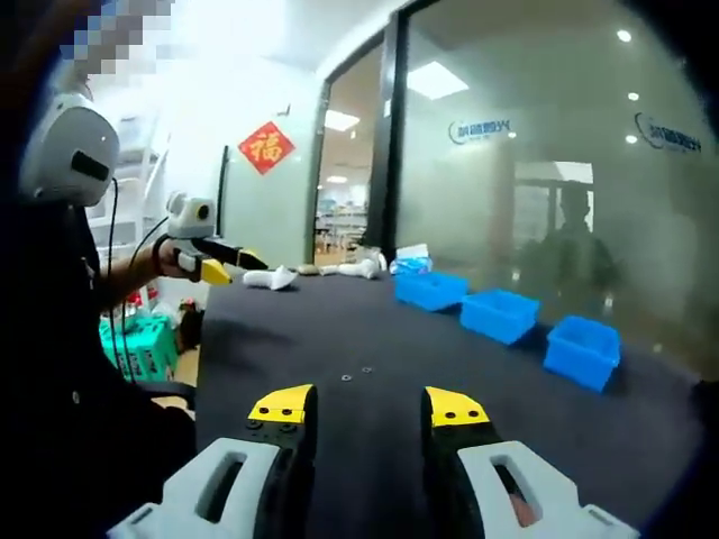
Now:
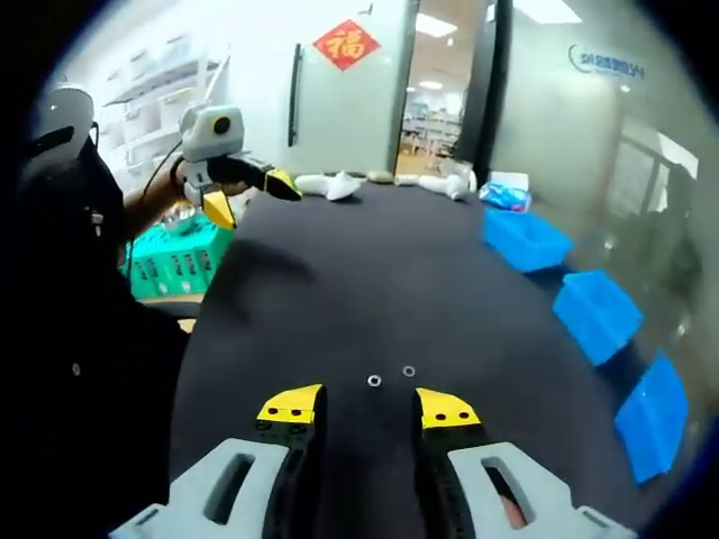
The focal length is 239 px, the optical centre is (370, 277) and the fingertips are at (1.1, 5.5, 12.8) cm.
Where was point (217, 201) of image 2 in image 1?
[215, 264]
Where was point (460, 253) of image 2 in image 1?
[385, 310]
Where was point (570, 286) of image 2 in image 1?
[470, 303]
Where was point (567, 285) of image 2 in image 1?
[467, 303]
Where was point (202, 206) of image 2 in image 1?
[199, 271]
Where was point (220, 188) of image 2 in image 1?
[211, 257]
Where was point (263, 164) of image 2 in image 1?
[233, 245]
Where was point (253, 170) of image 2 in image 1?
[227, 249]
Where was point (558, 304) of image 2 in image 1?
[465, 318]
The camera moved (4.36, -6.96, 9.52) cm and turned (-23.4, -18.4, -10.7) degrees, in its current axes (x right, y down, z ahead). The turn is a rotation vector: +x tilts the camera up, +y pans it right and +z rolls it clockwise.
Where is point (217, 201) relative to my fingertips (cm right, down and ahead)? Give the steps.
In image 1: (215, 264)
Lens distortion: large, but it has little effect on this depth
Corrected for the turn = (215, 264) rotated by (23.4, 18.4, 10.7) degrees = (310, 145)
Disparity in x = 310 - 217 = 93 px
Pixels from centre = 310 - 370 = -60 px
Depth = (focal length * move right - pixels from centre * move ahead) / disparity = (239 * 4.36 - (-60) * 9.52) / 93 = (1042.04 - (-571.2)) / 93 = 1613.24 / 93 = 17.3 cm
Right of the camera ~ -13.7 cm
Down from the camera ~ -6.8 cm
Offset = (right, down, depth) - fingertips = (-13.7, -6.8, 17.3) - (1.1, 5.5, 12.8) = (-14.8, -12.3, 4.5) cm
If I closed now, would that point be between the fingertips? no
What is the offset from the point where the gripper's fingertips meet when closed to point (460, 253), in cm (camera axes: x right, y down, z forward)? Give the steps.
In image 1: (385, 310)
Lens distortion: small
Corrected for the turn = (385, 310) rotated by (23.4, 18.4, 10.7) degrees = (471, 219)
Disparity in y = 219 - 253 = -34 px
Pixels from centre = 219 - 277 = -58 px
Depth = (focal length * move down - pixels from centre * move ahead) / disparity = (239 * (-6.96) - (-58) * 9.52) / (-34) = (-1663.44 - (-552.16)) / (-34) = -1111.28 / (-34) = 32.7 cm
Right of the camera ~ 12.9 cm
Down from the camera ~ -3.5 cm
Offset = (right, down, depth) - fingertips = (12.9, -3.5, 32.7) - (1.1, 5.5, 12.8) = (11.8, -9.0, 19.9) cm
If I closed now, would that point be between the fingertips? no
